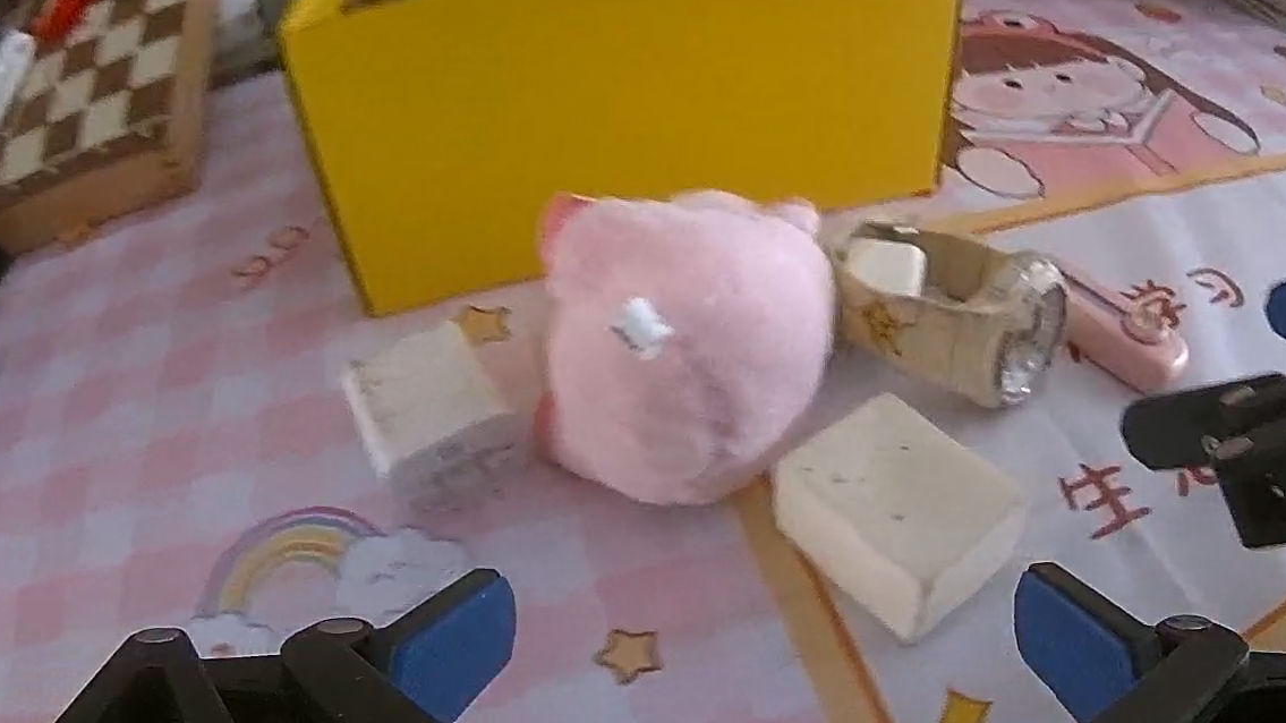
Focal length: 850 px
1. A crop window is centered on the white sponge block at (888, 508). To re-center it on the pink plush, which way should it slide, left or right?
left
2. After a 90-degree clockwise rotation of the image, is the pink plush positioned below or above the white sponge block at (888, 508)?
above
